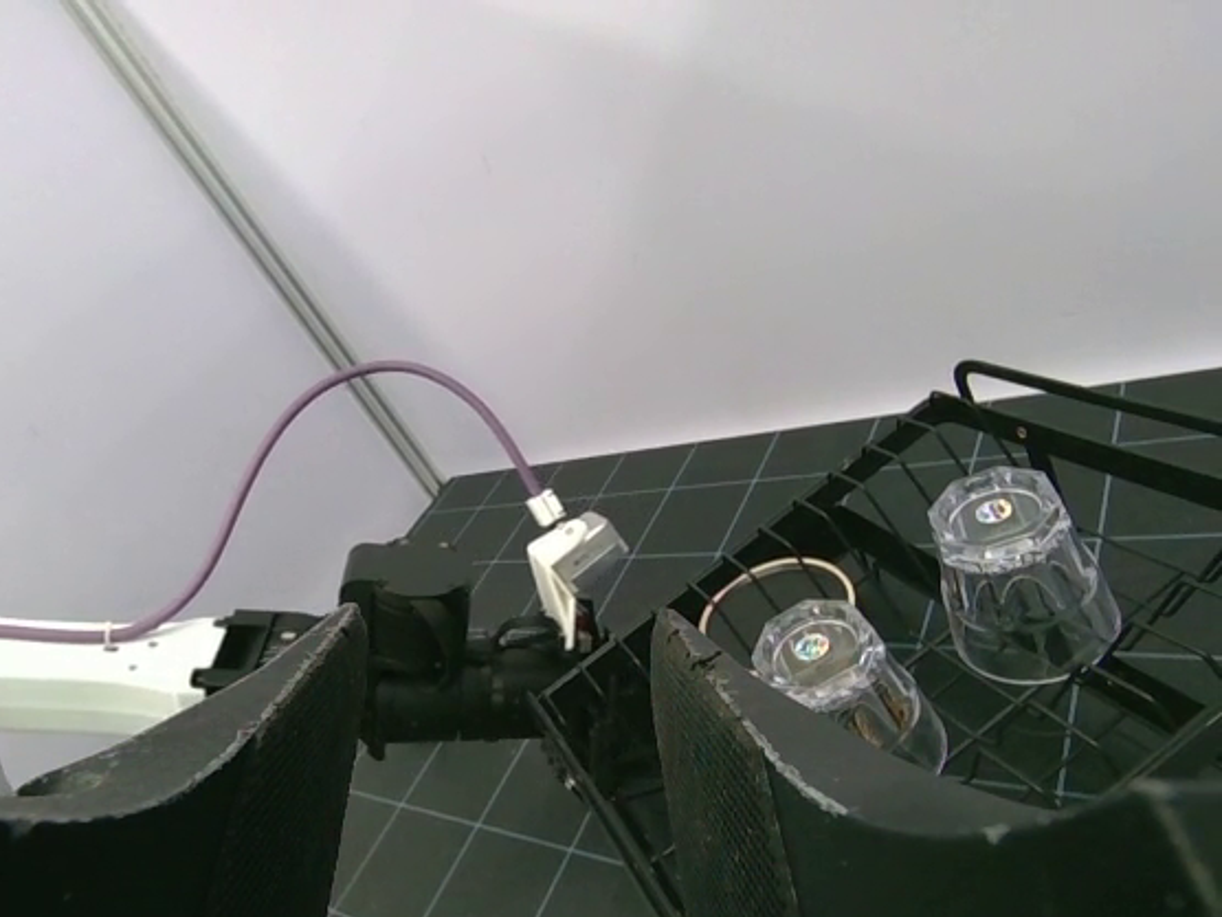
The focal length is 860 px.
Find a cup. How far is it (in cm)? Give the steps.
Location: (1034, 614)
Edge pixels: (962, 478), (1063, 679)
Size in the image = √((1063 - 962)² + (679 - 478)²) = 225 px
Actual size ≈ 9.0 cm
Depth = focal length · actual size / size in the image = 860 · 9.0 / 225 = 34.4 cm
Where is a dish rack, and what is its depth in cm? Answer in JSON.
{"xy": [1137, 715], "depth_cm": 49.3}
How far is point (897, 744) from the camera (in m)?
0.330
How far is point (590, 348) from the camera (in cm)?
101.7
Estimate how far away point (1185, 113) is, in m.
0.603
